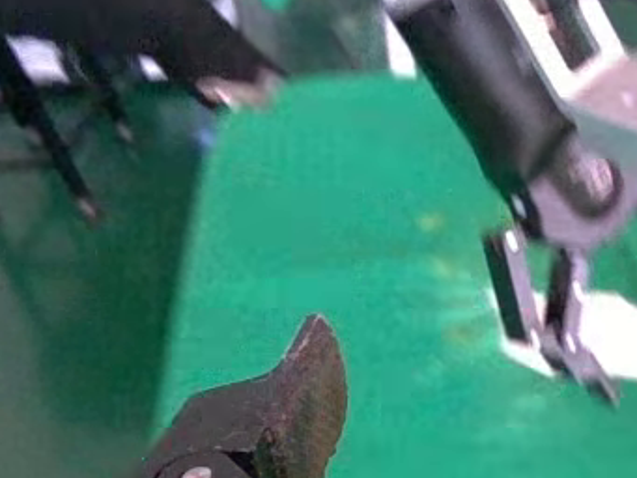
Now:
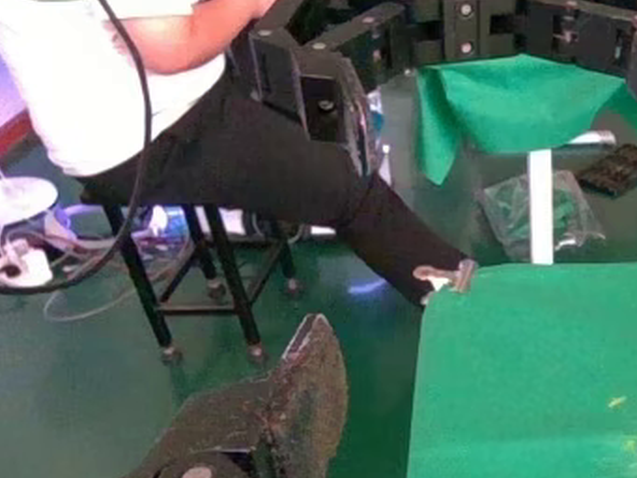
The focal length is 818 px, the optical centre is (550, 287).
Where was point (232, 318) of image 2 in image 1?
[52, 172]
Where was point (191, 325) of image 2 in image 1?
[4, 182]
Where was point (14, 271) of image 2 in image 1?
out of view
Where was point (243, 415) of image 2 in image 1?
on the gripper
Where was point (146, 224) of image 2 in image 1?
out of view
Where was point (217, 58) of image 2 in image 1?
out of view
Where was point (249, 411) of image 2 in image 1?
on the gripper
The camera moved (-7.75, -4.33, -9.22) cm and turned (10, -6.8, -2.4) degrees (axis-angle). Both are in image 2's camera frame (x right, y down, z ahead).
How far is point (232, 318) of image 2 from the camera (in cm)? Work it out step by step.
Match in image 1: (52, 172)
Lens distortion: small
With the camera's turn undone = (52, 172) rotated by (-10, 6.8, 2.4) degrees = (183, 301)
Disparity in x = 183 - 232 = -49 px
Pixels from centre = 183 - 550 = -367 px
Depth = (focal length · move right - pixels from centre · move ahead) / disparity = (818 · (-7.75) - (-367) · (-9.22)) / (-49) = (-6339.5 - 3383.74) / (-49) = -9723.24 / (-49) = 198.4 cm
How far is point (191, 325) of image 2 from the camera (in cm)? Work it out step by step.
Match in image 1: (4, 182)
Lens distortion: too large to triangulate
Depth by eye ≈ 199.2 cm
